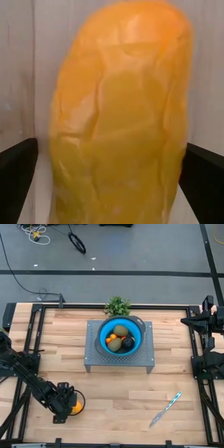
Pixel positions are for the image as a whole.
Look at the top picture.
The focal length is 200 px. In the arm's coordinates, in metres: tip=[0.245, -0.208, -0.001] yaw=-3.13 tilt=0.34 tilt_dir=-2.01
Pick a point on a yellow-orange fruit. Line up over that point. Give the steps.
Yellow-orange fruit: pixel (119, 112)
Going straight down, the gripper lands at: (105, 148)
Offset right in the picture ≈ -0.002 m
Offset up in the picture ≈ 0.022 m
Picture right, in the arm's axes = (cos(yaw), sin(yaw)) = (cos(-3.13), sin(-3.13)) = (-1.000, -0.012)
Picture up, in the arm's axes = (-sin(yaw), cos(yaw)) = (0.012, -1.000)
Move = offset right × picture right + offset up × picture up = -0.002 × (-1.000, -0.012) + 0.022 × (0.012, -1.000) = (0.002, -0.022) m
Goal = tip + move = (0.245, -0.208) + (0.002, -0.022) = (0.247, -0.230) m
Length of the move = √(0.002² + (-0.022)²) = 0.022 m
Lined up before the move (within 0.02 m)? 0.022 ≥ 0.02, so no
